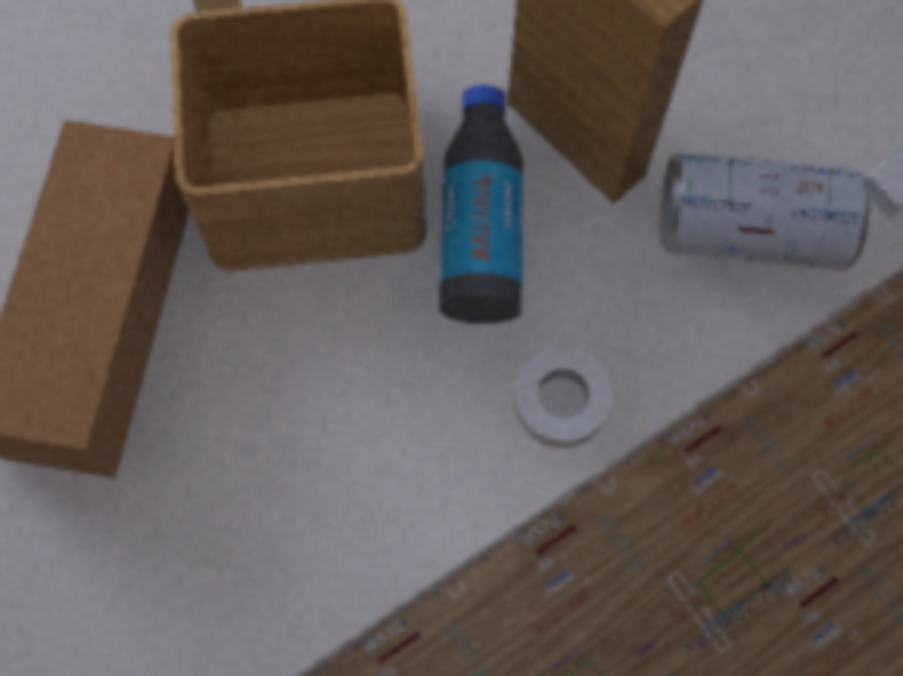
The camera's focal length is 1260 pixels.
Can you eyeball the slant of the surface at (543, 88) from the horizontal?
around 90°

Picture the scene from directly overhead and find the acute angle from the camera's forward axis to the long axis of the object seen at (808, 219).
around 84°

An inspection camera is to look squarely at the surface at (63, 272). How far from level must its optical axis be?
around 90°

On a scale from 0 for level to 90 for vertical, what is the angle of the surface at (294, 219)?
around 90°

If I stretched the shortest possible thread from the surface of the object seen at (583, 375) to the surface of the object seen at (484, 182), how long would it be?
around 3cm

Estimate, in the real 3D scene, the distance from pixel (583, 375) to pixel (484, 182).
around 14cm

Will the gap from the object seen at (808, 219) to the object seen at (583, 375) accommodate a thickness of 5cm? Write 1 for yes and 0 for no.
1

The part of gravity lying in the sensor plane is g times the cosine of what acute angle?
around 71°

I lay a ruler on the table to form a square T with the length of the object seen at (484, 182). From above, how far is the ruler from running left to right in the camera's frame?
around 1°

